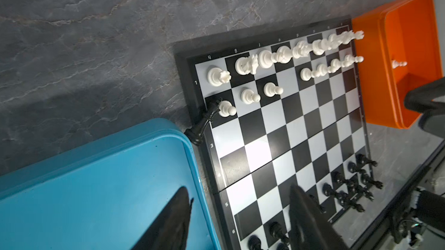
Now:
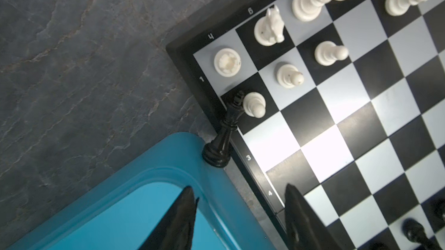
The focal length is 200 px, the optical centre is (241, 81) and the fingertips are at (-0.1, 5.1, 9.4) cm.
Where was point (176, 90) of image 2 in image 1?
[169, 85]
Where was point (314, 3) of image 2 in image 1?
[272, 60]
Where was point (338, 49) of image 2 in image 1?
[278, 88]
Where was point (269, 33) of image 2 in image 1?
[247, 67]
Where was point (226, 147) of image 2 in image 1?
[202, 133]
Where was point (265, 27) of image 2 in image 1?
[246, 63]
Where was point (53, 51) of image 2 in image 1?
[76, 23]
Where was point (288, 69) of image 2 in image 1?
[250, 91]
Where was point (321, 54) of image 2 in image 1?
[268, 89]
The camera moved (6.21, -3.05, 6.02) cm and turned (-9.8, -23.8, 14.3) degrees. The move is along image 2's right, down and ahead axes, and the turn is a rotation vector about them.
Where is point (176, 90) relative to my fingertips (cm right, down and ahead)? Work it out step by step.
Same point in image 1: (169, 85)
Lens distortion: small
Corrected for the turn = (169, 85) rotated by (9.8, 23.8, -14.3) degrees = (253, 58)
Parallax in x = 253 - 176 = 77 px
Pixels from centre = 253 - 241 = 12 px
Depth = (focal length · move right - pixels from centre · move ahead) / parallax = (200 · 6.21 - 12 · 6.02) / 77 = (1242 - 72.24) / 77 = 1169.76 / 77 = 15.2 cm
Right of the camera = (x - centre x) · depth / focal length = (176 - 241) · 15.2 / 200 = -4.9 cm
Down from the camera = (y - centre y) · depth / focal length = (90 - 81) · 15.2 / 200 = 0.7 cm
From the fingertips = (right, down, depth) - fingertips = (-4.9, 0.7, 15.2) - (-0.1, 5.1, 9.4) = (-4.8, -4.4, 5.8) cm
Between the fingers? no
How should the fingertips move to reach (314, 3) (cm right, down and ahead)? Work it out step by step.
Same point in image 1: (272, 60)
Lens distortion: small
Corrected for the turn = (272, 60) rotated by (9.8, 23.8, -14.3) degrees = (359, -3)
Parallax in x = 359 - 314 = 45 px
Pixels from centre = 359 - 241 = 118 px
Depth = (focal length · move right - pixels from centre · move ahead) / parallax = (200 · 6.21 - 118 · 6.02) / 45 = (1242 - 710.36) / 45 = 531.64 / 45 = 11.8 cm
Right of the camera ≈ 4.4 cm
Down from the camera ≈ -4.3 cm
From the fingertips = (right, down, depth) - fingertips = (4.4, -4.3, 11.8) - (-0.1, 5.1, 9.4) = (4.5, -9.4, 2.4) cm
Between the fingers? no
